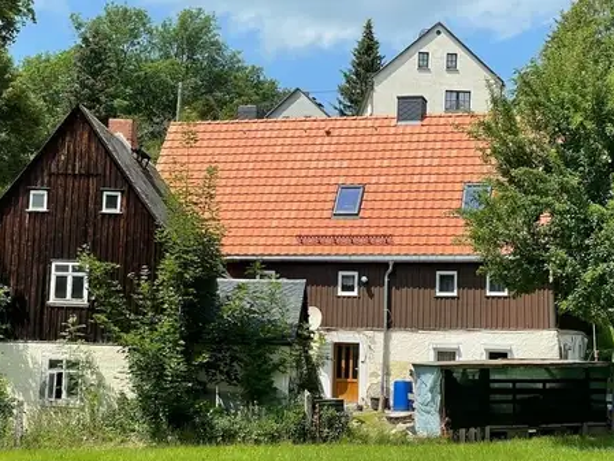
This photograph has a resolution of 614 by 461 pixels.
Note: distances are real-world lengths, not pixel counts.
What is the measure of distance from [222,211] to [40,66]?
1743 inches

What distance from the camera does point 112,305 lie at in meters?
22.6

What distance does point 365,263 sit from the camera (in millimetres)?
29308

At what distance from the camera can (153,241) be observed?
24.6 meters

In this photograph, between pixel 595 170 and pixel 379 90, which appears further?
pixel 379 90

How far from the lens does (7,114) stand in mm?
35873

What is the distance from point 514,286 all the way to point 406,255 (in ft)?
26.4

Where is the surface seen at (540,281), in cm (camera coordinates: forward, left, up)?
(2073, -497, -108)

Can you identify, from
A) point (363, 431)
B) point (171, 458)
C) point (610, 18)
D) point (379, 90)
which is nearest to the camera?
point (171, 458)

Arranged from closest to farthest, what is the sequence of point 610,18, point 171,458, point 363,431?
point 171,458
point 363,431
point 610,18

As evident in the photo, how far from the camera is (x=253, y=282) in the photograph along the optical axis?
2404cm

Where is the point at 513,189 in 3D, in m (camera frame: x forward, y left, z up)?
(20.28, -4.29, 0.85)

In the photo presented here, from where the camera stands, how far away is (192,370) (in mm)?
21686

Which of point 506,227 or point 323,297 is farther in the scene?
point 323,297

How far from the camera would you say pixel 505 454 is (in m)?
17.9

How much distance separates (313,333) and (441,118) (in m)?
11.4

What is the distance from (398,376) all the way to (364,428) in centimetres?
637

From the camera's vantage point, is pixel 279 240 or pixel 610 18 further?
pixel 610 18

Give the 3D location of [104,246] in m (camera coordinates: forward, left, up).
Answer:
(24.90, 5.21, -0.42)

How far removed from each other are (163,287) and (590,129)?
9.79 m

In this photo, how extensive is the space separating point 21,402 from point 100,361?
3034mm

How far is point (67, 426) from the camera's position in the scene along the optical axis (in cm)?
2172

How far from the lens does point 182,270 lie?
21916 millimetres
